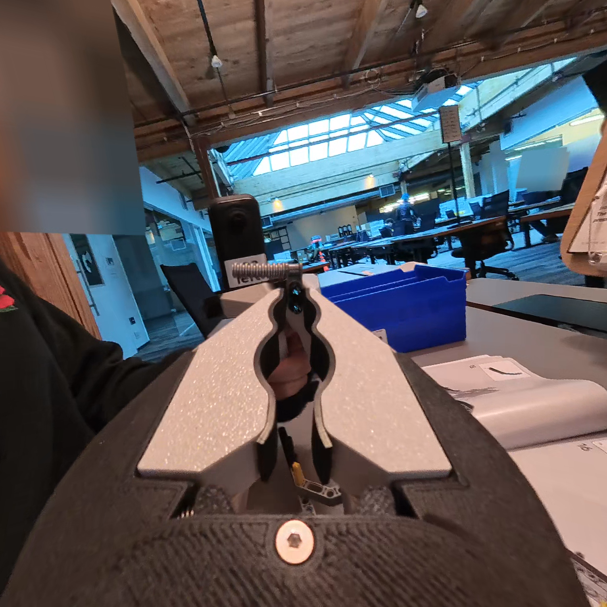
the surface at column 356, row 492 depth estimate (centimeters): 6.9
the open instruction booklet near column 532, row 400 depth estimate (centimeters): 25.1
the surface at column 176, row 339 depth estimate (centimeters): 486.7
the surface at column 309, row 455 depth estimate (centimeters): 29.1
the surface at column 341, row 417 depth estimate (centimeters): 7.3
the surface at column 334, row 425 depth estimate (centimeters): 7.1
